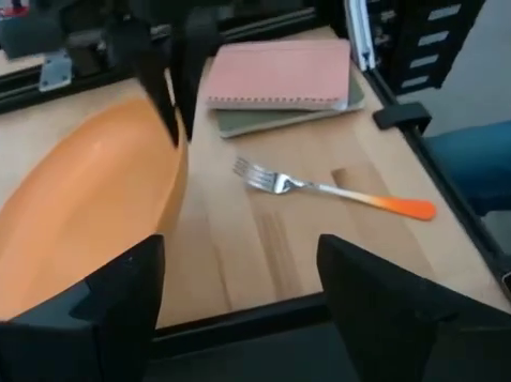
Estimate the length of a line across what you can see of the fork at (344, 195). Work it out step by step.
Actual size ≈ 20.6 cm
Edges: (234, 170), (433, 216)
Size in pixels = sqrt((433 - 234)^2 + (216 - 170)^2) = 204 px
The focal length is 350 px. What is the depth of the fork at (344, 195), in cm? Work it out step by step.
Distance from the camera = focal length * actual size / size in pixels = 350 * 20.6 / 204 = 35.3 cm
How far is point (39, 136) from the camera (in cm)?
49.7
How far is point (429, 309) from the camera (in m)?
0.062
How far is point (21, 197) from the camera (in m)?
0.313
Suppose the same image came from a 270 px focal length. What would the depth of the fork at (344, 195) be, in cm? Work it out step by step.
Distance from the camera = focal length * actual size / size in pixels = 270 * 20.6 / 204 = 27.3 cm
